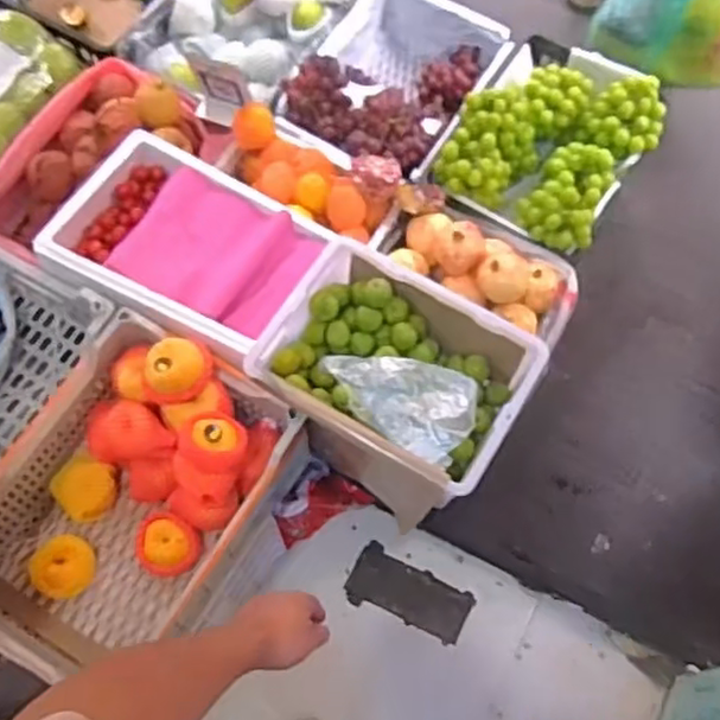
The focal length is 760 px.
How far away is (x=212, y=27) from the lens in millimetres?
1831

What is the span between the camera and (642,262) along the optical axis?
1.752 meters

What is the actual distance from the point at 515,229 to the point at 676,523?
2.226ft

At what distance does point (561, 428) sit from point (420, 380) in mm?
533

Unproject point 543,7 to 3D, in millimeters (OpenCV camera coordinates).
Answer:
(507, -939, 2240)

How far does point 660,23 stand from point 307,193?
2.975 feet

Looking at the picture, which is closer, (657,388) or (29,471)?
(29,471)

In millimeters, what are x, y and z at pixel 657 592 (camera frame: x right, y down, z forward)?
(603, 476, 1466)

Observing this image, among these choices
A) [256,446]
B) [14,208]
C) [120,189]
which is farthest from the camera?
[14,208]

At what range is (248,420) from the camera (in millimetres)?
1313

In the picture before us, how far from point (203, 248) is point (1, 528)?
576mm

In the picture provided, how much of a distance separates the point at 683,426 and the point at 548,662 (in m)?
0.578

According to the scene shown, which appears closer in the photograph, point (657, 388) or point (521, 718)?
point (521, 718)

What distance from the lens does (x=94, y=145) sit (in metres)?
1.574

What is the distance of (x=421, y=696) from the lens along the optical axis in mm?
1476

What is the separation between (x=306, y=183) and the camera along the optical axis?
1508mm

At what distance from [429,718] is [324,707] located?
0.218 meters

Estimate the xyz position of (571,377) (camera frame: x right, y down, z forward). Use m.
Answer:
(0.460, 0.051, 1.648)

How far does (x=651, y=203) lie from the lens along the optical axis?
5.991 feet

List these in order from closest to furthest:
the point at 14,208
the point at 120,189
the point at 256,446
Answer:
1. the point at 256,446
2. the point at 120,189
3. the point at 14,208

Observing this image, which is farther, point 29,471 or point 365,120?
point 365,120

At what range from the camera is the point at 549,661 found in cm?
147.9

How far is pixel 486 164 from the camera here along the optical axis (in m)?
1.497
